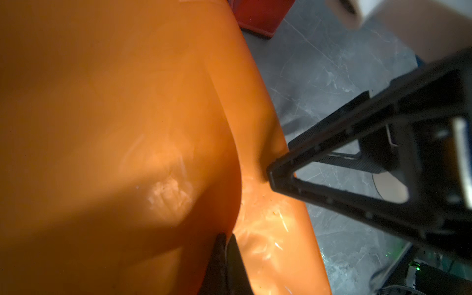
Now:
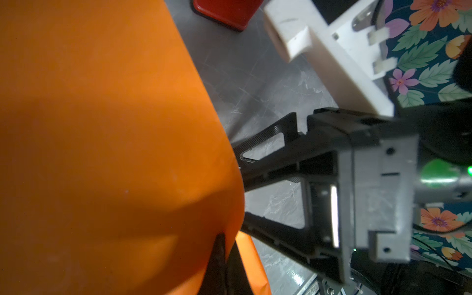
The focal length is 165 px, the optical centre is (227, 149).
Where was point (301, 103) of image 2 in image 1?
[331, 102]
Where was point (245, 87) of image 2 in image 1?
[276, 87]
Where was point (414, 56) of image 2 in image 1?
out of view
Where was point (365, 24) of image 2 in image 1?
out of view
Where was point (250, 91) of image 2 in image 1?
[281, 91]
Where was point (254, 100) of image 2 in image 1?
[285, 99]
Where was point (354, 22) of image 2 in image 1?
out of view
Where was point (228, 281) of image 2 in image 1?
on the gripper
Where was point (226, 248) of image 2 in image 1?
on the gripper
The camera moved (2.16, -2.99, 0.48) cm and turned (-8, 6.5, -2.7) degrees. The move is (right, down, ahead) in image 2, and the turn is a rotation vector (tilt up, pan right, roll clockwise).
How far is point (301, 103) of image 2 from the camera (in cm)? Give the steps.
Same point in image 1: (331, 102)
Lens distortion: small
Corrected for the turn = (331, 102) rotated by (8, -6.5, 2.7) degrees = (313, 84)
Disparity in y = 84 − 103 = -19 px
Pixels from centre = 84 − 149 = -65 px
Depth = (focal length × move down − pixels from centre × move ahead) ÷ disparity = (165 × (-2.99) − (-65) × 0.48) ÷ (-19) = (-493.35 − (-31.2)) ÷ (-19) = -462.15 ÷ (-19) = 24.3 cm
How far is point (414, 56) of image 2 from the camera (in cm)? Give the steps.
Same point in image 1: out of view, so can't triangulate
Depth by eye ≈ 38.4 cm
